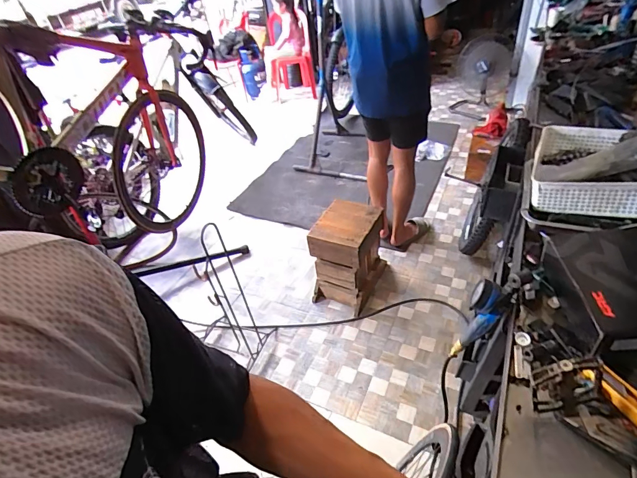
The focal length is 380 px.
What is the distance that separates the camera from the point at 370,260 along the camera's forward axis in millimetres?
1865

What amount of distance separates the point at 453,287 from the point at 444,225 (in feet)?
1.492

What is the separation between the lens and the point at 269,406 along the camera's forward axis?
0.406 metres

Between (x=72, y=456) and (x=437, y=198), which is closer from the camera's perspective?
(x=72, y=456)

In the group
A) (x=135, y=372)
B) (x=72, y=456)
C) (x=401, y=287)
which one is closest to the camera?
(x=72, y=456)

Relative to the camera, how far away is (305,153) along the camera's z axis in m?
2.897

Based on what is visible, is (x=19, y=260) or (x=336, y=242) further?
(x=336, y=242)

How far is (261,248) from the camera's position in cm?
226.4

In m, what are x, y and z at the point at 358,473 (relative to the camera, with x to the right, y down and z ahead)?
(0.041, 0.242, 0.389)

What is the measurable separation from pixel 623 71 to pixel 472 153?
43.55 inches

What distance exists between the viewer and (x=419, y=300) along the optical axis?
1.817 m

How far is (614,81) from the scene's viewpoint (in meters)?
1.281

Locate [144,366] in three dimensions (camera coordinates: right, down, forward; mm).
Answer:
(-119, 87, 259)

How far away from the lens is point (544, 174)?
2.513 feet

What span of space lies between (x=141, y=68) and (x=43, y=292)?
1.568m

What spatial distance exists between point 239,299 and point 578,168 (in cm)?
149.2

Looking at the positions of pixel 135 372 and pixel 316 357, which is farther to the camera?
pixel 316 357

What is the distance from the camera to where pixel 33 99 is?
4.121ft

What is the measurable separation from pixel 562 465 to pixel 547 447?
0.080 feet

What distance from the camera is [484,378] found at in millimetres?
1278

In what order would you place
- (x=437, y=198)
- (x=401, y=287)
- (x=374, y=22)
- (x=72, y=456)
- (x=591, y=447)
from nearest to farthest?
(x=72, y=456), (x=591, y=447), (x=374, y=22), (x=401, y=287), (x=437, y=198)

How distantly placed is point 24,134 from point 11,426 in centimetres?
134.3

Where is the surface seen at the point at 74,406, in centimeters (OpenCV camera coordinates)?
(-13.4, 9.2, 20.7)
